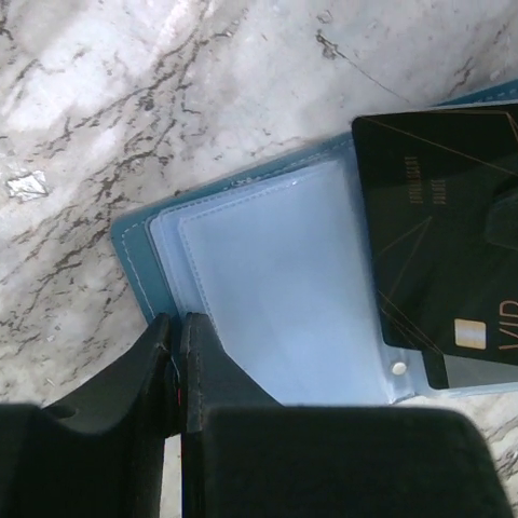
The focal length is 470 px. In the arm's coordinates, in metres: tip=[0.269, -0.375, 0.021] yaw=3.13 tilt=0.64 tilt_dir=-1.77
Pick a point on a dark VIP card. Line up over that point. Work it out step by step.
Dark VIP card: pixel (478, 301)
Spot straight below the gripper: (176, 314)
Gap right in the image: about 0.087 m
Gap up in the image: about 0.011 m
Image right, in the arm's axes = (cos(yaw), sin(yaw)) = (cos(3.13), sin(3.13)) = (-1.000, 0.012)
Image up, in the arm's axes = (-sin(yaw), cos(yaw)) = (-0.012, -1.000)
Move = gap right * image right + gap up * image up = 0.087 * (-1.000, 0.012) + 0.011 * (-0.012, -1.000) = (-0.087, -0.010) m
New position = tip + move = (0.269, -0.375) + (-0.087, -0.010) = (0.182, -0.385) m
Length of the move = sqrt((-0.087)^2 + (-0.010)^2) = 0.088 m
Lined up before the move (within 0.02 m)? 0.088 >= 0.02, so no
